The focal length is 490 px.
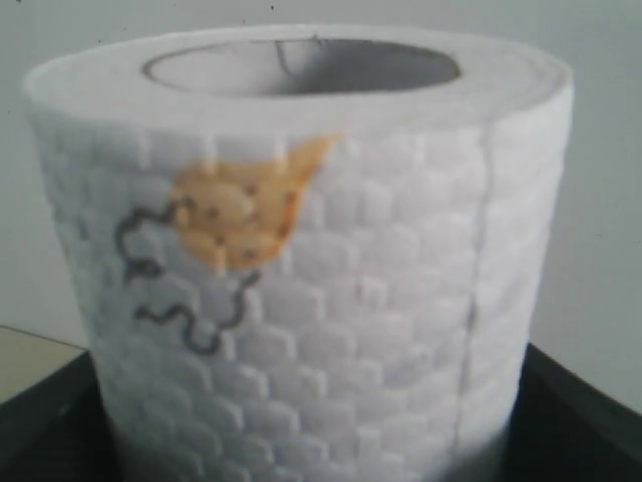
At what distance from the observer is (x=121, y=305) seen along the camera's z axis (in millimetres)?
62

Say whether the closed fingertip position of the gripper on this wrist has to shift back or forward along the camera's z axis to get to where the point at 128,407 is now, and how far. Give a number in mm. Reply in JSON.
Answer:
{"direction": "back", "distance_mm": 49}

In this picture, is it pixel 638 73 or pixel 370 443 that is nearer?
pixel 370 443

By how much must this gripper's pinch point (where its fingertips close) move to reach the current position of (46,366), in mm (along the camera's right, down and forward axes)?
(-341, 150, 505)

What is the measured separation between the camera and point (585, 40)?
0.908 ft

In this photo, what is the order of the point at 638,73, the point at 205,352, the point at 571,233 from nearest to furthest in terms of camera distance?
the point at 205,352, the point at 638,73, the point at 571,233

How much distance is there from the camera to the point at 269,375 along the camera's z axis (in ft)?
0.20

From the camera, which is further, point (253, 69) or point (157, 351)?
point (253, 69)

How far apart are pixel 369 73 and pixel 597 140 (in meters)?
0.26

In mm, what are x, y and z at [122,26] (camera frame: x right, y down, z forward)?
(-152, -149, 385)

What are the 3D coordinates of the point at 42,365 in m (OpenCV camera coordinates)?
(-0.348, 0.182, 0.627)

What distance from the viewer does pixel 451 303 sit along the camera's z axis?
6.1 cm

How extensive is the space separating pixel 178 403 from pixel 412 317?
32mm

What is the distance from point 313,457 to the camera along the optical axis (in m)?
0.06

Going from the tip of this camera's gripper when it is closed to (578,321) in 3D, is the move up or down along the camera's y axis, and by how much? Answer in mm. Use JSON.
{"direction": "down", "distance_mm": 42}

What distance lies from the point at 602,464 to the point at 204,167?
66 millimetres

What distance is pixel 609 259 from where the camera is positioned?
332 millimetres

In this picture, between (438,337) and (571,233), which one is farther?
(571,233)

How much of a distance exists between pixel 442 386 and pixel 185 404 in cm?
3.4

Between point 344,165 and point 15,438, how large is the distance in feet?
0.18

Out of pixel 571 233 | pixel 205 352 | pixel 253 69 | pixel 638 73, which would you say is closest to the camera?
pixel 205 352

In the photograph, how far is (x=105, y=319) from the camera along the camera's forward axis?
0.07m

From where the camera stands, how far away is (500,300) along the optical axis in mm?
65

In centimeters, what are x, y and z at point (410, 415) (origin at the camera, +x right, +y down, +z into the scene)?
(1.2, 2.6, 6.5)

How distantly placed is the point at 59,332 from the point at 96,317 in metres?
0.68

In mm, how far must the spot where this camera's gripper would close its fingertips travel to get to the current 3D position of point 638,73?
260

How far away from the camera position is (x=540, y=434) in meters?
0.08
